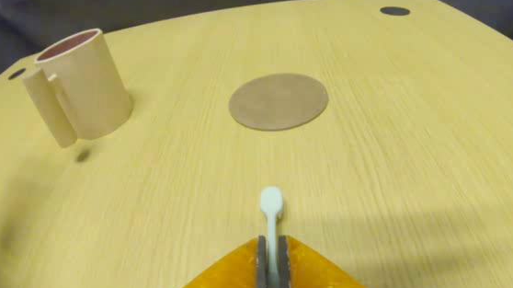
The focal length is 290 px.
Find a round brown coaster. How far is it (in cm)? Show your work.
Position in the image: (278, 99)
Edges: (229, 102), (327, 102)
Size in pixels = 327 - 229 = 98 px
True size ≈ 9.3 cm
Distance from the camera = focal length * true size / size in pixels = 290 * 9.3 / 98 = 27.5 cm
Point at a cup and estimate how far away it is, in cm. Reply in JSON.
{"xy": [74, 84], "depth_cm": 21.3}
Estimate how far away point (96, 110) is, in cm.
23.9
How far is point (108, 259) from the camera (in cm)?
14.3
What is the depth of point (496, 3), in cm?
53.9
